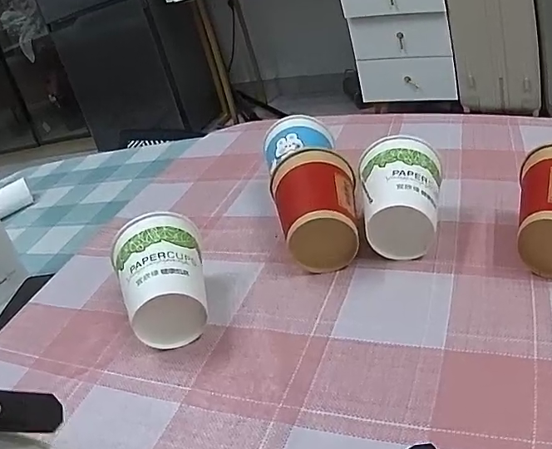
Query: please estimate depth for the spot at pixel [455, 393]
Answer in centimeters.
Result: roughly 27.0 cm
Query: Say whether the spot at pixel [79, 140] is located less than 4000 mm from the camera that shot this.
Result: yes
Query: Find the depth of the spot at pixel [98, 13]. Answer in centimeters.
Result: roughly 188.9 cm
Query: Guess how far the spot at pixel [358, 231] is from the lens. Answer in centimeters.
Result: roughly 41.5 cm
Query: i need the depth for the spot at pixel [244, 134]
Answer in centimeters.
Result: roughly 70.3 cm
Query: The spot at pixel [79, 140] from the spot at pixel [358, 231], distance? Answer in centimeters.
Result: roughly 230.5 cm
